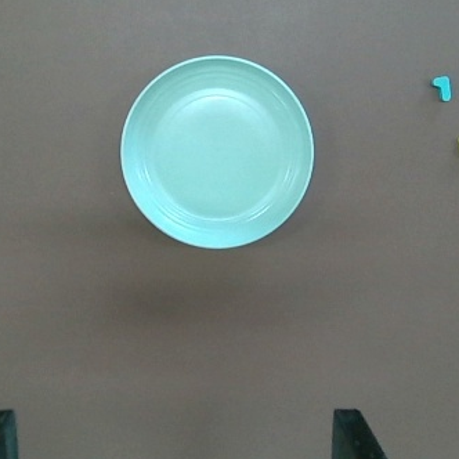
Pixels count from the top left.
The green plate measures 199 mm across.
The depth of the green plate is 569 mm.
